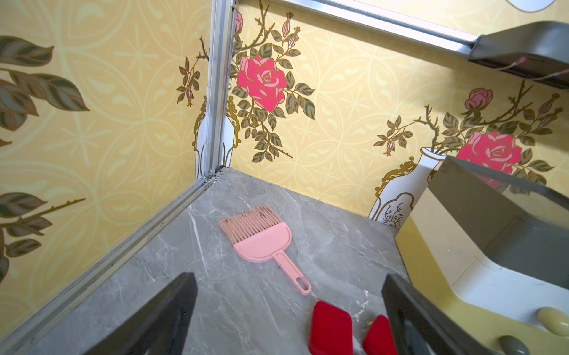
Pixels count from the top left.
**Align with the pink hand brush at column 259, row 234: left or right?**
left

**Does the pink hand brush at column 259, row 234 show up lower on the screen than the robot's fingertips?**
no

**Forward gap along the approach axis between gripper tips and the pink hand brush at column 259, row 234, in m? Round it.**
0.23 m

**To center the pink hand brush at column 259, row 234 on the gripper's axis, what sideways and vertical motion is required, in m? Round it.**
left: 0.05 m and down: 0.18 m

